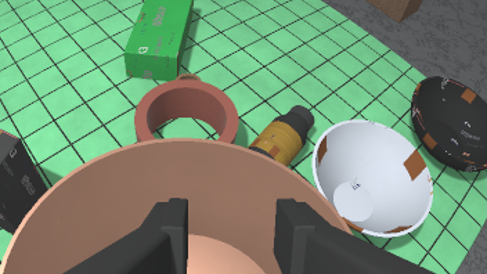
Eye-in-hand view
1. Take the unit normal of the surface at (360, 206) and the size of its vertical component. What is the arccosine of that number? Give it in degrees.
0
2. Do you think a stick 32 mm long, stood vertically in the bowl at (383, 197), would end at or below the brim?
Yes.
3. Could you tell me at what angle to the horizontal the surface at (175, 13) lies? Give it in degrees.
0
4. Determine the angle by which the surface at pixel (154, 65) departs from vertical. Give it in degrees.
0
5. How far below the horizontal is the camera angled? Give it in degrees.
53
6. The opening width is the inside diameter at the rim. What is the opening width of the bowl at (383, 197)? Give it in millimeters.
118
